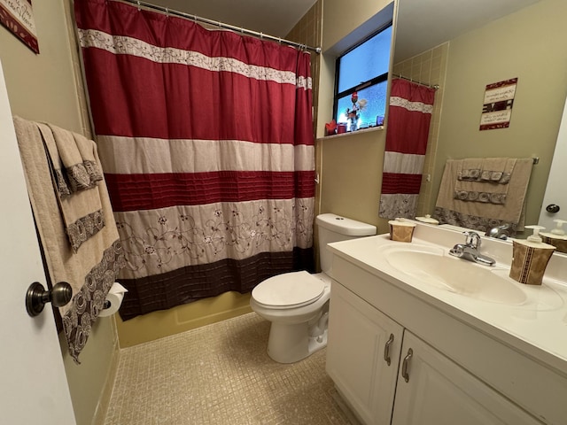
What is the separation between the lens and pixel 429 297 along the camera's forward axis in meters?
0.66

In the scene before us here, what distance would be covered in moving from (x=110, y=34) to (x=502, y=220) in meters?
2.10

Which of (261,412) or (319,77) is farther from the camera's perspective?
(319,77)

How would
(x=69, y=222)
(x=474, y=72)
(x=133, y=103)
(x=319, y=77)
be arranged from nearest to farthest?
(x=69, y=222) → (x=474, y=72) → (x=133, y=103) → (x=319, y=77)

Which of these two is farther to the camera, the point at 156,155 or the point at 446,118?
the point at 156,155

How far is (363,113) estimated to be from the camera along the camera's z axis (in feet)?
4.90

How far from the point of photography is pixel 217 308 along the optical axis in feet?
5.74

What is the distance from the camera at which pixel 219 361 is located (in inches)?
55.6

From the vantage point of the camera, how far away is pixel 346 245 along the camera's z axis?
1.07m

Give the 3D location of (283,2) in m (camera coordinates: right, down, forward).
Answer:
(0.00, -1.51, 1.63)

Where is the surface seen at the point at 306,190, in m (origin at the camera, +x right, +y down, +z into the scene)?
(0.19, -0.18, 1.86)

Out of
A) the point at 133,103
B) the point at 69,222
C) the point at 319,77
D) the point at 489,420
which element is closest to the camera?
the point at 489,420

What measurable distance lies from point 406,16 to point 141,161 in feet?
5.36

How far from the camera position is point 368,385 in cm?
92

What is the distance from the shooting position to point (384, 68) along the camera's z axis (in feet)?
4.32

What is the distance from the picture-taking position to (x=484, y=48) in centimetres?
93

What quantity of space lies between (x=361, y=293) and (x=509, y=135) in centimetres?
84

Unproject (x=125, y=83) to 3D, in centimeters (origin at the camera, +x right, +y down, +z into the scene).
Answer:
(-89, -72, 127)

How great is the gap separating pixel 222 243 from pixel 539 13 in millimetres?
1835

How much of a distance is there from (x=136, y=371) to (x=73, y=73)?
1672 millimetres

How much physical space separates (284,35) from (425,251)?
2.13 m

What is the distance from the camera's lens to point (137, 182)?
4.42 feet

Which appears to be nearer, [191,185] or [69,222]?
[69,222]
